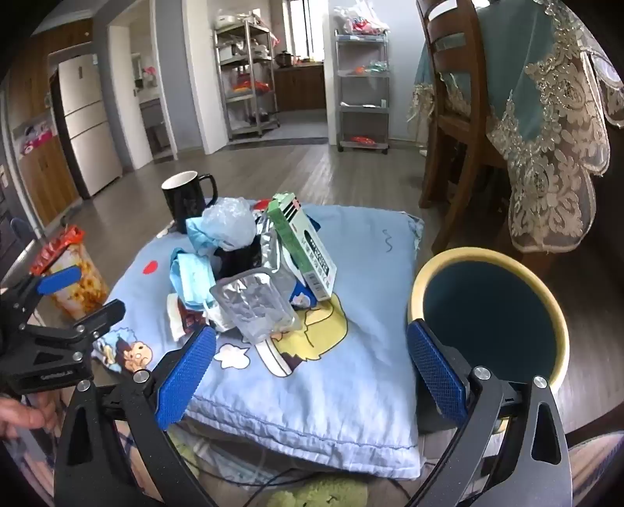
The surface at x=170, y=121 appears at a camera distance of 1717 millimeters.
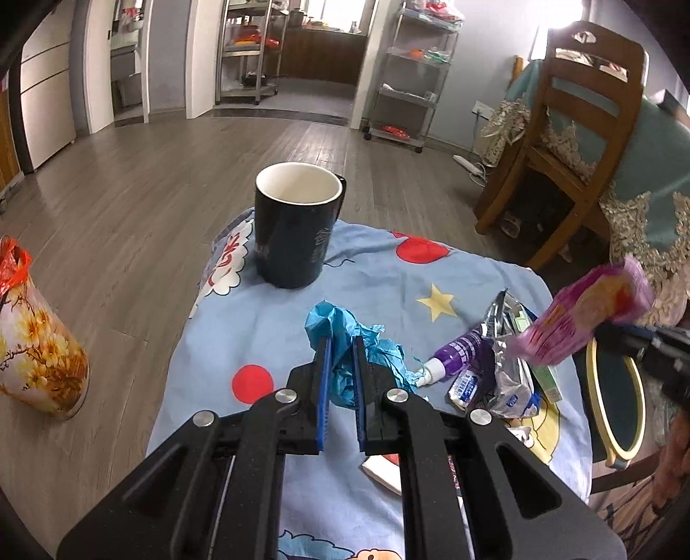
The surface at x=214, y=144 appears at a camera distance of 1055 millimeters.
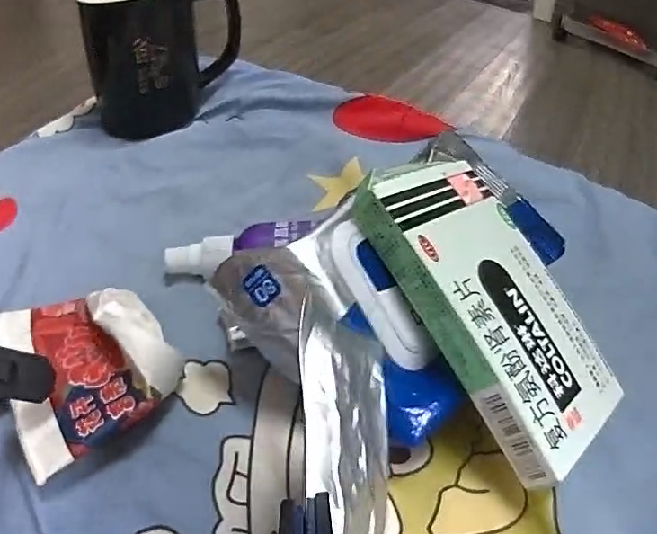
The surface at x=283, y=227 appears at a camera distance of 267 millimeters.
